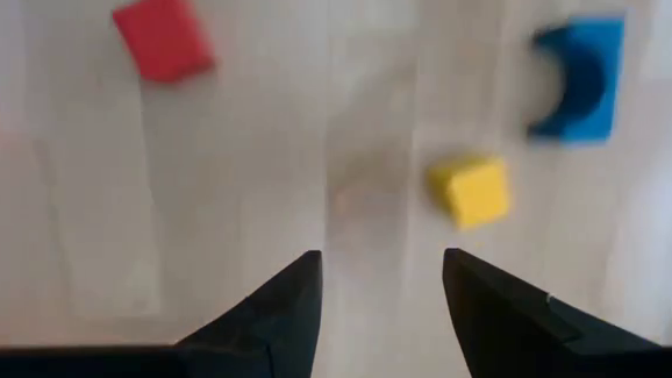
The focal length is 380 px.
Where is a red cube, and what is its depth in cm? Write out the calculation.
Position in the image: (163, 37)
Edges: (131, 55), (199, 22)
Span in pixels = sqrt((199 - 131)**2 + (55 - 22)**2) = 76 px
Actual span ~ 3.2 cm
Distance from the camera = focal length * actual span / span in pixels = 380 * 3.2 / 76 = 16.0 cm
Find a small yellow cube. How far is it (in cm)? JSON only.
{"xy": [471, 191], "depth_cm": 19.5}
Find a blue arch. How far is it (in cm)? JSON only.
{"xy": [579, 85], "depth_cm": 20.8}
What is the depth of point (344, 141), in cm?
21.0
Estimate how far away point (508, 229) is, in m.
0.24
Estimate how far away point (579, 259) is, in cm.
25.0
